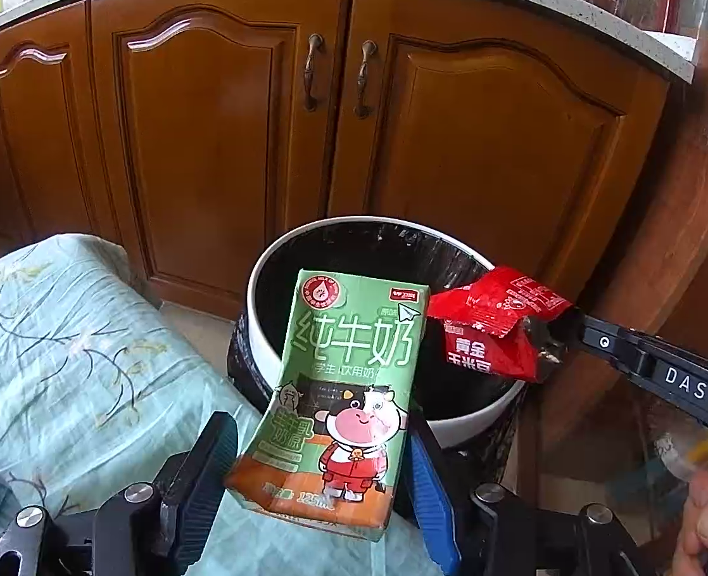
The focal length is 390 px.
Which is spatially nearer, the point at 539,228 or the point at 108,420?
the point at 108,420

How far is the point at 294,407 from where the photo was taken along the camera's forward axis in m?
0.107

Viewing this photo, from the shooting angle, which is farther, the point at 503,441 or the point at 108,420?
the point at 503,441

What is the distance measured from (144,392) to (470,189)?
478mm

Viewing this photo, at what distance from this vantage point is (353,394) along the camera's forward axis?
10.8 centimetres

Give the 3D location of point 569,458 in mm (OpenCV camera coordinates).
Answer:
(429, 316, 624)

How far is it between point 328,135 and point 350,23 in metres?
0.164

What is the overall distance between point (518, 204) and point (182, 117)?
0.521 m

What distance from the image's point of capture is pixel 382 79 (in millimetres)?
455

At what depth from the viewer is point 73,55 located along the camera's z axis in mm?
470

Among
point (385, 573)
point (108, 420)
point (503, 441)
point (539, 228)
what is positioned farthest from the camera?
point (539, 228)

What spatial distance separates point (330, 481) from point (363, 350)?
0.040 metres

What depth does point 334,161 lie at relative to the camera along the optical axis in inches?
21.30

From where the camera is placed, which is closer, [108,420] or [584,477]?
[108,420]

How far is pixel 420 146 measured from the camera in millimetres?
502

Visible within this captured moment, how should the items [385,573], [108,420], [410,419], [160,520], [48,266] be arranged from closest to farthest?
[160,520] → [410,419] → [385,573] → [108,420] → [48,266]

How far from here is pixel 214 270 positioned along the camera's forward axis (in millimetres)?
724

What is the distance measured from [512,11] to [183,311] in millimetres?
834

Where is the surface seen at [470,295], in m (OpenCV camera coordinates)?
(0.059, 0.003, 0.193)

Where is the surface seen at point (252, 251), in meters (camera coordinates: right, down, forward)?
(-0.176, -0.065, 0.671)

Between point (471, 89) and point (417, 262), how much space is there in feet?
0.889

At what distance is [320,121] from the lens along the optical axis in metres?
0.500

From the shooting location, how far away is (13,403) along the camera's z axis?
0.540ft
